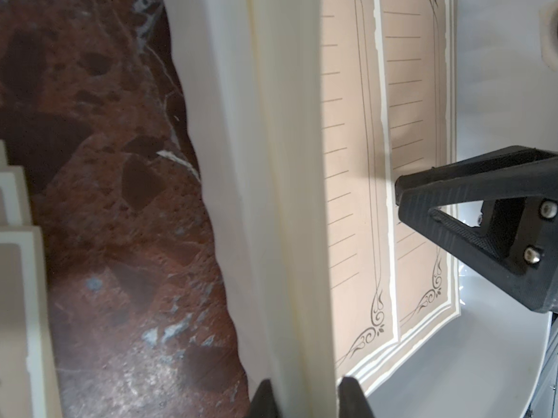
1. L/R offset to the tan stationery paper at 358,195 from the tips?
2.8 cm to the right.
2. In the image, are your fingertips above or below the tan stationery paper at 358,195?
Below.
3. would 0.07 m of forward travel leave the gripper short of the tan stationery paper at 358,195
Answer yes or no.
Yes.
